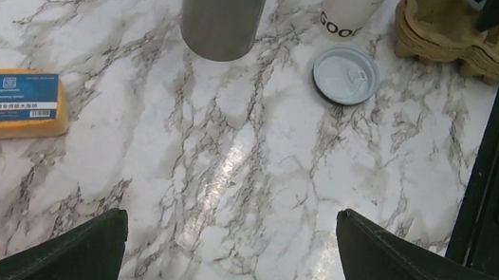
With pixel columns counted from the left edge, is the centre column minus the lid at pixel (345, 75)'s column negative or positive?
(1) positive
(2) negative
(2) negative
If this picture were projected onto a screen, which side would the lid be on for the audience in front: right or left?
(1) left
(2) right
(2) right
